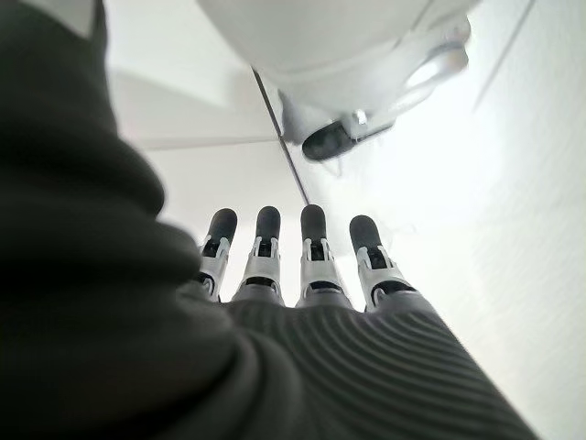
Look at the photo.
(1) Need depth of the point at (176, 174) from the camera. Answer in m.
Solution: 0.241 m
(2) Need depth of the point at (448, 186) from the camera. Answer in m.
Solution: 0.493 m
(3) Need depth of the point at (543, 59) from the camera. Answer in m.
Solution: 0.396 m
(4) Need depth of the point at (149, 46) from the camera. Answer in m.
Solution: 0.272 m
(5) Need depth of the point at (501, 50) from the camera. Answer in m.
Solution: 0.414 m
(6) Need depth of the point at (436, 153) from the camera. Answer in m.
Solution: 0.486 m
